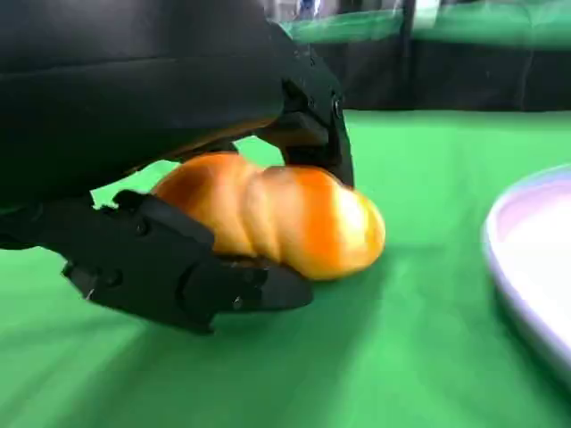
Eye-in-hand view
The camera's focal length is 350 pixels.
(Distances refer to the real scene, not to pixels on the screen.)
distance from the spot at <301, 309> to the spot at <400, 130>	30.1 cm
depth of the bread @ <285, 218>	13.0 cm
the spot at <525, 358> camera distance	11.5 cm
closer to camera (the green table @ <428, 358> vs the spot at <466, 53>)	the green table @ <428, 358>
proximity winner the spot at <301, 309> vs the spot at <377, 75>	the spot at <301, 309>
